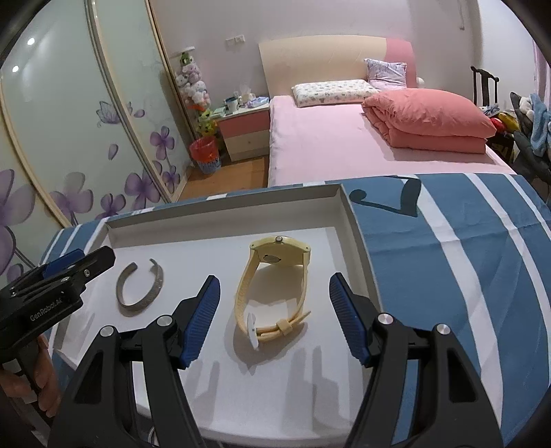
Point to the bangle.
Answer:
(141, 287)

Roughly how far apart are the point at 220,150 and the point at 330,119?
118.3cm

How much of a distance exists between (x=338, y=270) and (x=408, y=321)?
75mm

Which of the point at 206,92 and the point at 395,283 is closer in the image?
the point at 395,283

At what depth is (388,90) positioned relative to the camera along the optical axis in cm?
129.2

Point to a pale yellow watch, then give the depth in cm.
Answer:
[271, 289], 17.1 cm

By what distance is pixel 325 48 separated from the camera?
1.35 m

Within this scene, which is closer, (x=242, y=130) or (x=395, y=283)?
(x=395, y=283)

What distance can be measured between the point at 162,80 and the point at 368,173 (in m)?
1.91

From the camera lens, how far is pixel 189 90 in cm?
150.7

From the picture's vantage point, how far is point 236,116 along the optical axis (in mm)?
1603

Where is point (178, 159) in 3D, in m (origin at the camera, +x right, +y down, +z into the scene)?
(-0.885, -0.586, 1.745)

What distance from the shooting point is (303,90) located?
143.2cm

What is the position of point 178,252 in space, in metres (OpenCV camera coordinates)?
(-0.108, 0.032, 0.220)

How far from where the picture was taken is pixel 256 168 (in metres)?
1.75

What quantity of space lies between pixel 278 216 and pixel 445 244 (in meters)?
0.18

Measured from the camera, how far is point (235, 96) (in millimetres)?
1717

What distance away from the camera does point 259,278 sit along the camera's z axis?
181 mm

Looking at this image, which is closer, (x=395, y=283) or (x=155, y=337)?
(x=155, y=337)
